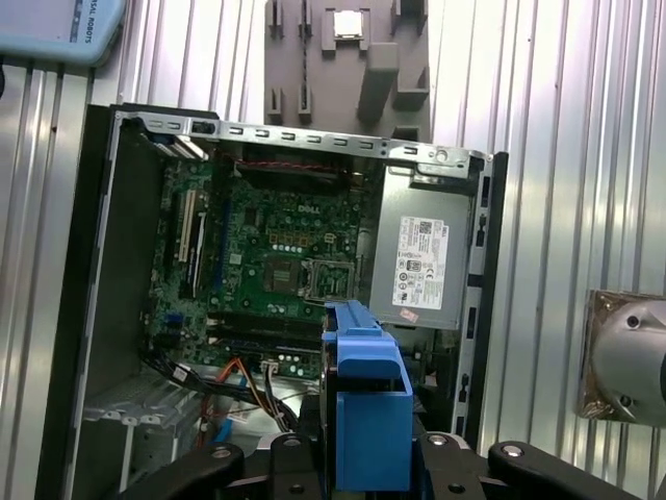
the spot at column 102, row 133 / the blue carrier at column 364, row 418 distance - 34 cm
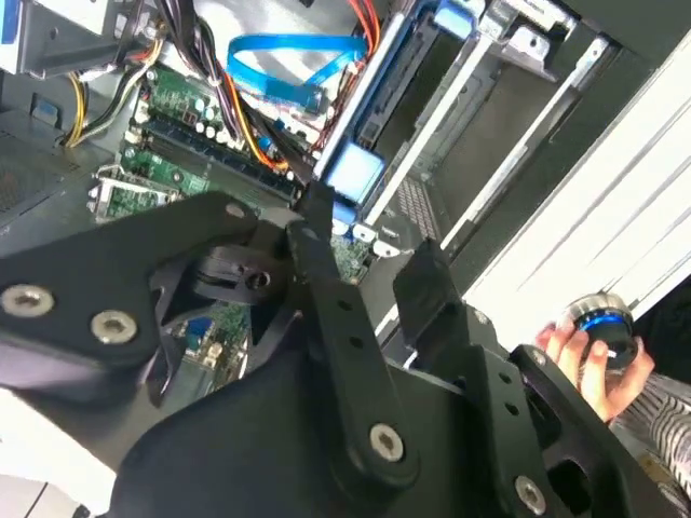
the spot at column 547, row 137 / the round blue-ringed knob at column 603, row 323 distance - 31 cm
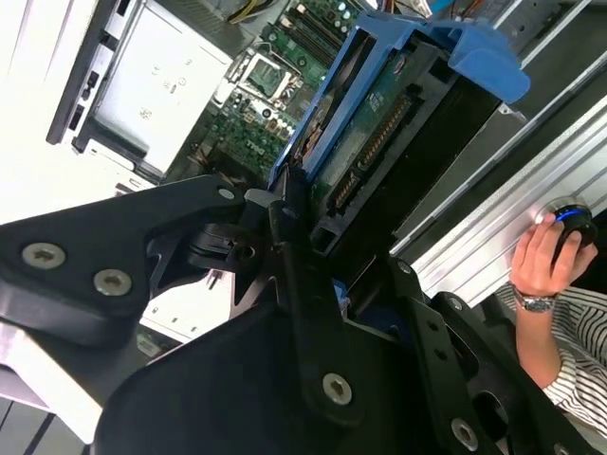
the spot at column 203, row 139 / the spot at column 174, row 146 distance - 14 cm
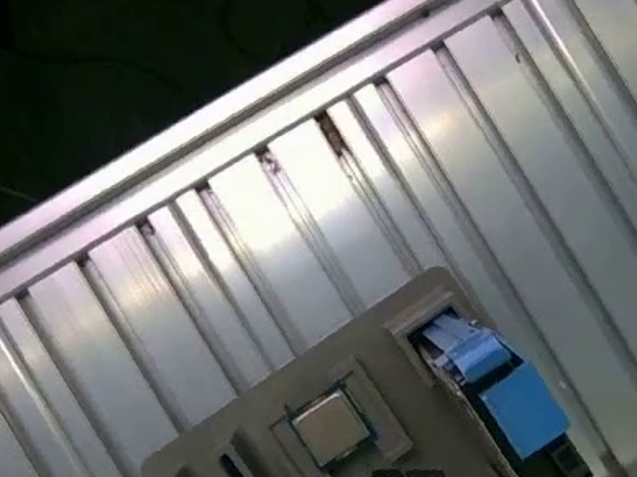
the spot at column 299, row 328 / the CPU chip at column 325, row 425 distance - 6 cm
